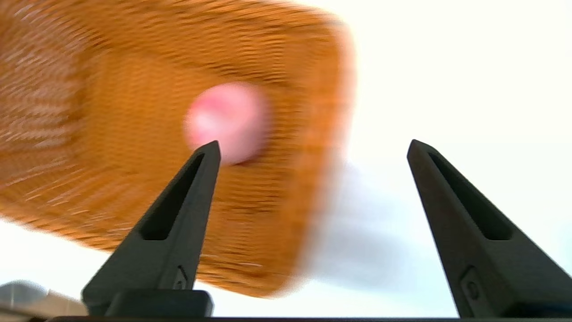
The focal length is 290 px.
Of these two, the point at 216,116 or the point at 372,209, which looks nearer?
the point at 216,116

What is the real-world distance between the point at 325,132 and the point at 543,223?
0.215 m

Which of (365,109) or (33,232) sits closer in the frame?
(365,109)

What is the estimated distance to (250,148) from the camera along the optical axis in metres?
0.254

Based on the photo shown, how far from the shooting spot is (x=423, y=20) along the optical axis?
25.8 centimetres

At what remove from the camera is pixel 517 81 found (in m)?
0.248

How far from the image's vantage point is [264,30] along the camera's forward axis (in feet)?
0.715

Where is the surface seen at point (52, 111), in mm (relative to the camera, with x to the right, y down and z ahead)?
(-227, -50, 278)

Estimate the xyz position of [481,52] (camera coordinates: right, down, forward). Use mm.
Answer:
(171, -96, 251)

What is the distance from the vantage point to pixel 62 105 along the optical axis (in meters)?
0.285

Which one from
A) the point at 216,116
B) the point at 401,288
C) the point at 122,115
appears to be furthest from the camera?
the point at 122,115

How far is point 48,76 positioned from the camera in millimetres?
270

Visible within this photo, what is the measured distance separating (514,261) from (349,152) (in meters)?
0.201

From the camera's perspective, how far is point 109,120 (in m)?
0.300

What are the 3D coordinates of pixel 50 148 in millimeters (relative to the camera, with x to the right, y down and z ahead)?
(-230, -14, 279)

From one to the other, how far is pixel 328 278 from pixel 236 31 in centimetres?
23.6

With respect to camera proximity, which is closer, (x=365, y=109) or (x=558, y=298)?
(x=558, y=298)

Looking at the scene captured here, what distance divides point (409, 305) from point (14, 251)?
43.4 cm

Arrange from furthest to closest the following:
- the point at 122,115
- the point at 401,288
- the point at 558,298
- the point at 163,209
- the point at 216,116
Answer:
the point at 122,115 > the point at 401,288 > the point at 216,116 > the point at 163,209 > the point at 558,298

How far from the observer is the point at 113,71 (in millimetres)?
299

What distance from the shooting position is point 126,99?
29.8 centimetres

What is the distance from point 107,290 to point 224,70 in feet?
0.800

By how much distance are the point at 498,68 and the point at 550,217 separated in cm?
13.6
